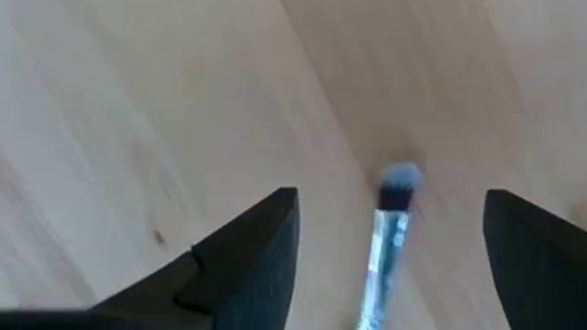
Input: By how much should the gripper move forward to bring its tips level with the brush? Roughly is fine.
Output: approx. 0.03 m
